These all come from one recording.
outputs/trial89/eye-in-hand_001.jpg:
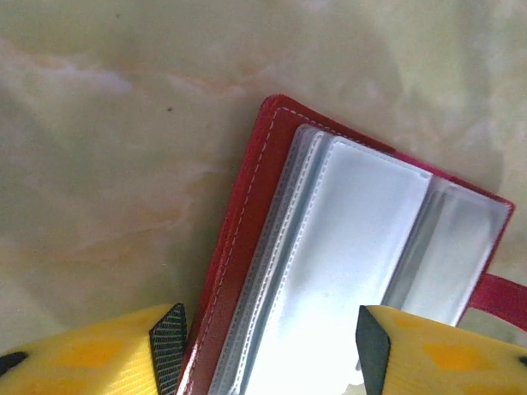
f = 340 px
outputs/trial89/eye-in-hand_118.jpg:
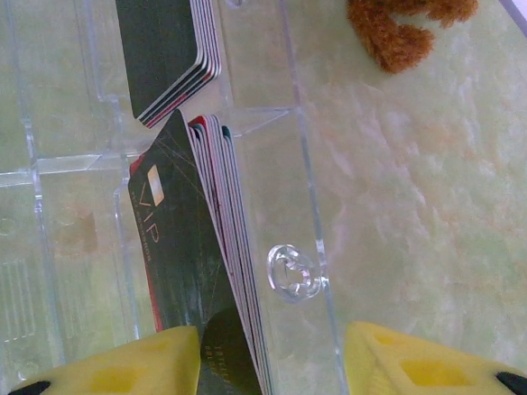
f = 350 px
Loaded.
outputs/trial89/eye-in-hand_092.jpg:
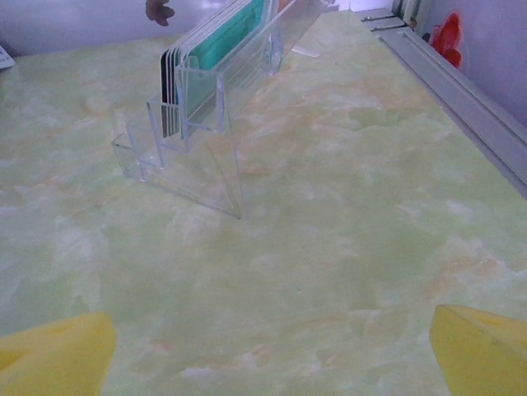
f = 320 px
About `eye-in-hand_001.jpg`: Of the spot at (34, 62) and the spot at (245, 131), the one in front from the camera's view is the spot at (34, 62).
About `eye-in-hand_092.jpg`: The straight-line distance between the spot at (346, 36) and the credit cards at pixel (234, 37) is 22.3 cm.
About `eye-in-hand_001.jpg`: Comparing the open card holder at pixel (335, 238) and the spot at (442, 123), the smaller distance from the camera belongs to the open card holder at pixel (335, 238).
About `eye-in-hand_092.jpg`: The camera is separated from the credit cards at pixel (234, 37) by 17.1 cm.
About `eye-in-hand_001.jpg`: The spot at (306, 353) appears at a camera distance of 11.2 cm.
